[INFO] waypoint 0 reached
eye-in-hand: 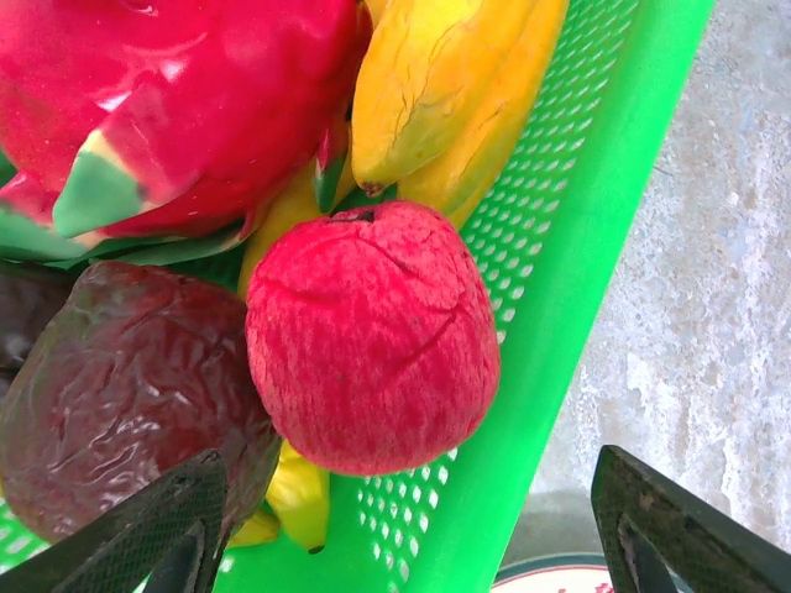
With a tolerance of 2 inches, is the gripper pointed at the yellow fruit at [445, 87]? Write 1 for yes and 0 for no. 0
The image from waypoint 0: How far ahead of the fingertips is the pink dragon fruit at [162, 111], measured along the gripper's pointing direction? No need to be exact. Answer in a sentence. Depth-wise, along the approach, the pink dragon fruit at [162, 111] lies in front of the fingers by 2 inches.
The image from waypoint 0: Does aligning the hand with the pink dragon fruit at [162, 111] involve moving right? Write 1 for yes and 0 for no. 0
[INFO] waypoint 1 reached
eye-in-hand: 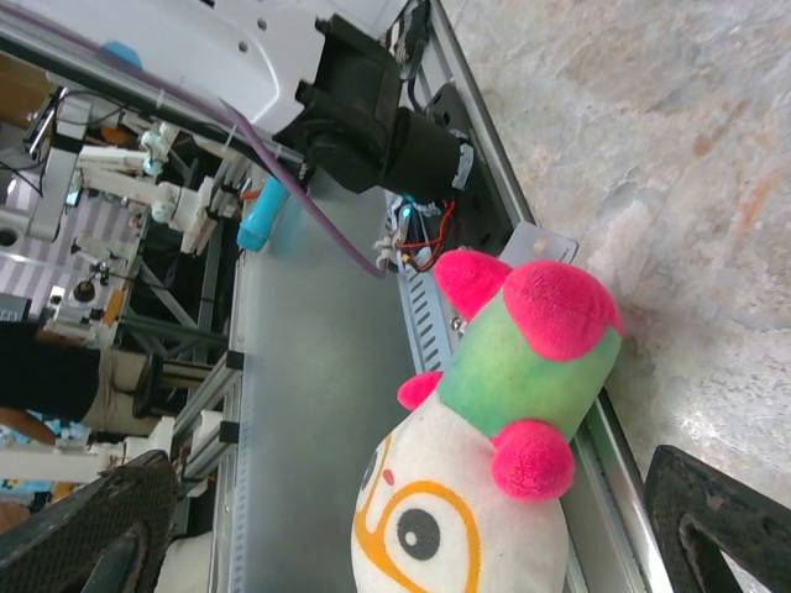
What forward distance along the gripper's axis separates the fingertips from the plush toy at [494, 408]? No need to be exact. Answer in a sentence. The approach-axis offset between the TCP and the plush toy at [494, 408] is 4 inches.
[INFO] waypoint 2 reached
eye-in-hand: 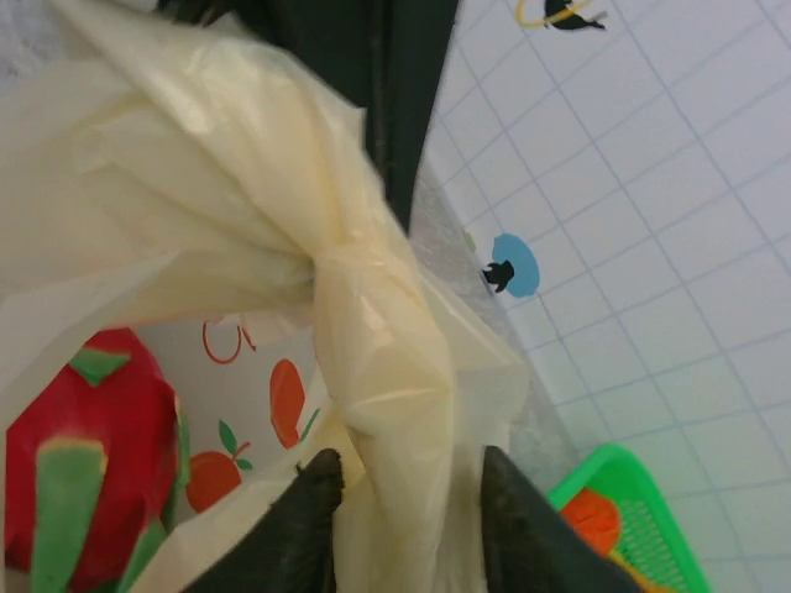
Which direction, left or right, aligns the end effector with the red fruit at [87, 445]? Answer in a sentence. With respect to the fingers, the red fruit at [87, 445] is located on the left.
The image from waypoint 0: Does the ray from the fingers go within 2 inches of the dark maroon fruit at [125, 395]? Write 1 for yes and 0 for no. 0
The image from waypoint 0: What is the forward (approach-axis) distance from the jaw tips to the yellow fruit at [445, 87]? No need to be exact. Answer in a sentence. The fingertips would come level with the yellow fruit at [445, 87] after a forward move of 2 inches.
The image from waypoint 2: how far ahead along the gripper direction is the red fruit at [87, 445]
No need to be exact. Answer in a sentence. Depth-wise, along the approach, the red fruit at [87, 445] lies in front of the fingers by 3 inches.
